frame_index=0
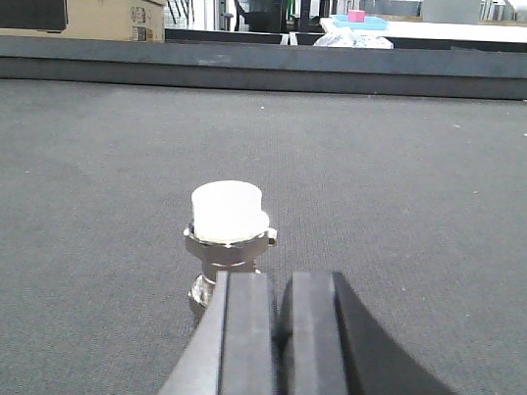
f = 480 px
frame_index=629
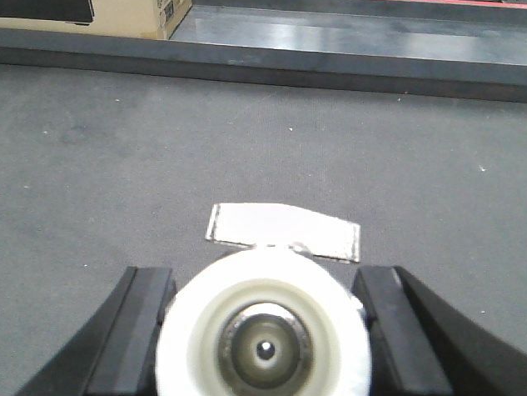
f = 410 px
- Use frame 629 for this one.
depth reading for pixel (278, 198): 60.8 centimeters.
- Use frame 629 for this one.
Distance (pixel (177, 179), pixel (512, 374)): 58.9 centimeters.
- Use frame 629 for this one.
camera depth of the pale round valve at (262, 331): 9.2 centimeters.
